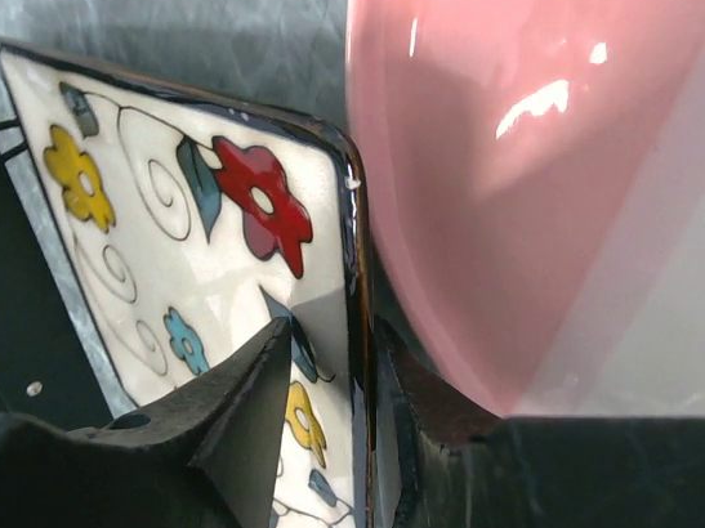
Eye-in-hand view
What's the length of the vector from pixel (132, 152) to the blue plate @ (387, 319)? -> not in this picture
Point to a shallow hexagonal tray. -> can't see any shallow hexagonal tray
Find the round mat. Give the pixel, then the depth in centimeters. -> round mat not found
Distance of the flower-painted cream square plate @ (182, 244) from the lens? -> 17.7 centimeters
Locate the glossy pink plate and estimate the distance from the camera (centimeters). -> (504, 153), 10.0 centimeters
